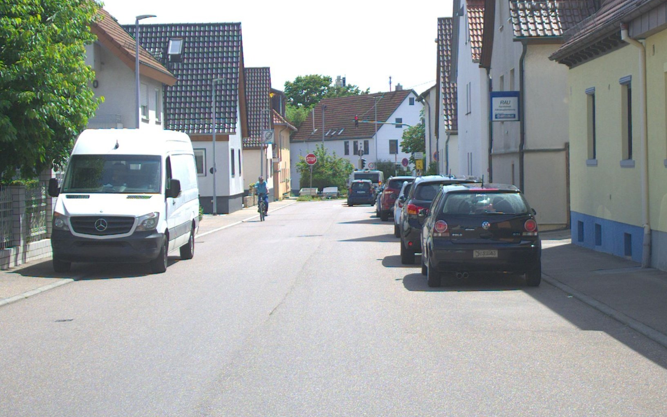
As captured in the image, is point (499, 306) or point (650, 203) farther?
point (650, 203)

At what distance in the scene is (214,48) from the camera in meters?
71.2

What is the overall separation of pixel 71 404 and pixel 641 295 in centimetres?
927

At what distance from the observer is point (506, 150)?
147 feet

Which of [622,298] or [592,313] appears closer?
[592,313]

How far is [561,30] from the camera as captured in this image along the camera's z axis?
35961 mm

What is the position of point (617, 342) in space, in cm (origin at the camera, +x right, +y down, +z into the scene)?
(266, 124, 1310)

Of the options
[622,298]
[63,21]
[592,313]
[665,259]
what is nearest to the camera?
[592,313]

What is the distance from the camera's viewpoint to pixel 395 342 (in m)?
13.1

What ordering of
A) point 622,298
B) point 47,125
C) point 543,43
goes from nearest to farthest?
point 622,298
point 47,125
point 543,43

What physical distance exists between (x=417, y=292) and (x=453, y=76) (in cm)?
5475

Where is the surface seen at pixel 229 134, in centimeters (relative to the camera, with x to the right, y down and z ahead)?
(-506, -356, 6813)

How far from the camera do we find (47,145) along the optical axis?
2483 cm

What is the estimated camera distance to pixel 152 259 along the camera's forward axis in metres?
24.2

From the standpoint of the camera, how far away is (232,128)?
6823 centimetres

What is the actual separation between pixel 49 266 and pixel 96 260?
198 cm

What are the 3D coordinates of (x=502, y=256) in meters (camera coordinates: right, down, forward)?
(2.36, 0.66, 19.49)

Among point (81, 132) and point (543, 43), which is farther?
point (543, 43)

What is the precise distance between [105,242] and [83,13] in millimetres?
4623

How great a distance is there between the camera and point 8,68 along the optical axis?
74.2 feet

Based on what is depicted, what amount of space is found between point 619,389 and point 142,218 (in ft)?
48.5

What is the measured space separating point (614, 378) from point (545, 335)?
292cm

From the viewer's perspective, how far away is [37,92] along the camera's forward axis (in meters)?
22.7
